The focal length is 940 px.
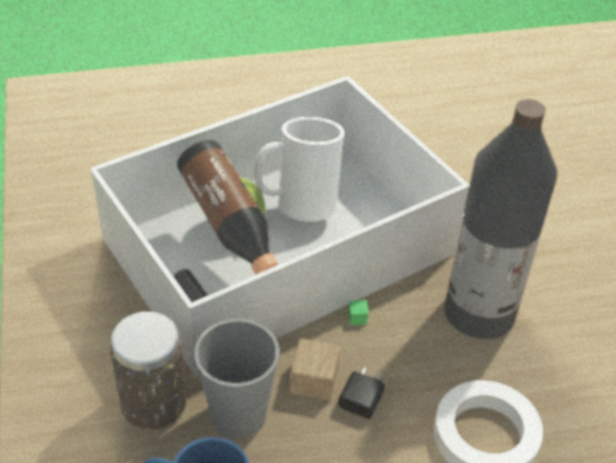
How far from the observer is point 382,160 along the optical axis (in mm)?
1295

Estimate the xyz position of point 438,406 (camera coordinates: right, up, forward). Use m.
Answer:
(0.147, -0.196, 1.062)

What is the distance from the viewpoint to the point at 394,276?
3.886 feet

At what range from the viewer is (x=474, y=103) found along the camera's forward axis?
1466mm

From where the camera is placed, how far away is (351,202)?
1293 millimetres

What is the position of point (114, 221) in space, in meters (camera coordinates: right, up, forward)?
(-0.235, 0.012, 1.142)

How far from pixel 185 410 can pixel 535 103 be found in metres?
0.498

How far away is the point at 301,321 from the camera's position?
3.710ft

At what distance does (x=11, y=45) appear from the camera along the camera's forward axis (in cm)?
265.6

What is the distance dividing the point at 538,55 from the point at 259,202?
2.057ft

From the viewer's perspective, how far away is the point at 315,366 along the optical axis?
41.18 inches

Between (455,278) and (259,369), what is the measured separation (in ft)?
0.841

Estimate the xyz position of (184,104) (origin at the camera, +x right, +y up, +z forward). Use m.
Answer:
(-0.189, 0.194, 1.440)

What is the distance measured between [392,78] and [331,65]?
0.101m

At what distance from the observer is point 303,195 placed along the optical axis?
119.6 cm

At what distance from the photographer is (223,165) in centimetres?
114.1
